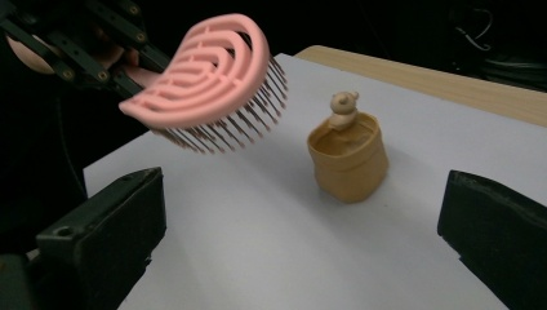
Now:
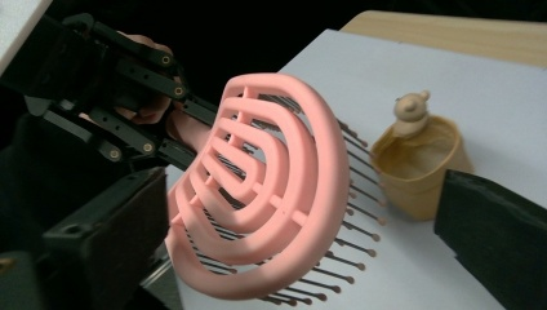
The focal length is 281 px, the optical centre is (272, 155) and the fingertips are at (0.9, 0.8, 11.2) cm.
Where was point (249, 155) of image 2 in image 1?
[205, 62]
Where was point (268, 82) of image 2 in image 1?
[228, 19]
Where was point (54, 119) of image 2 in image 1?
[11, 28]
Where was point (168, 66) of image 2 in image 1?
[134, 16]
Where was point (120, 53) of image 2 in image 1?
out of view
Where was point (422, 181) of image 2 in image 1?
[347, 158]
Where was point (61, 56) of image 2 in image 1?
out of view
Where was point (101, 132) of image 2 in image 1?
[58, 53]
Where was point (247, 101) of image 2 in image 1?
[209, 33]
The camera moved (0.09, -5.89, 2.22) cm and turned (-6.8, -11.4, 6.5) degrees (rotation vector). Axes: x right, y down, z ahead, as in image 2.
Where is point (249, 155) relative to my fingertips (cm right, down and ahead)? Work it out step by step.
Match in image 1: (205, 62)
Lens distortion: small
Without the rotation = (205, 62) rotated by (6.8, 11.4, -6.5) degrees = (248, 32)
Shift in y = 32 − 155 = -123 px
Pixels from centre = 32 − 155 = -123 px
Depth = (focal length × move down − pixels from centre × move ahead) / shift = (281 × (-5.89) − (-123) × 2.22) / (-123) = (-1655.09 − (-273.06)) / (-123) = -1382.03 / (-123) = 11.2 cm
Right of the camera = (x − centre x) × depth / focal length = (249 − 272) × 11.2 / 281 = -0.9 cm
Down from the camera = (y − centre y) × depth / focal length = (155 − 155) × 11.2 / 281 = 0.0 cm
Offset = (right, down, depth) − fingertips = (-0.9, 0.0, 11.2) − (0.9, 0.8, 11.2) = (-1.8, -0.8, 0.0) cm
Between the fingers? yes
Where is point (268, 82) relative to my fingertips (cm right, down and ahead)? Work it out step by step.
Match in image 1: (228, 19)
Lens distortion: small
Without the rotation = (228, 19) rotated by (6.8, 11.4, -6.5) degrees = (265, -19)
Shift in y = -19 − 82 = -101 px
Pixels from centre = -19 − 155 = -174 px
Depth = (focal length × move down − pixels from centre × move ahead) / shift = (281 × (-5.89) − (-174) × 2.22) / (-101) = (-1655.09 − (-386.28)) / (-101) = -1268.81 / (-101) = 12.6 cm
Right of the camera = (x − centre x) × depth / focal length = (268 − 272) × 12.6 / 281 = -0.2 cm
Down from the camera = (y − centre y) × depth / focal length = (82 − 155) × 12.6 / 281 = -3.3 cm
Offset = (right, down, depth) − fingertips = (-0.2, -3.3, 12.6) − (0.9, 0.8, 11.2) = (-1.1, -4.1, 1.4) cm
Between the fingers? no
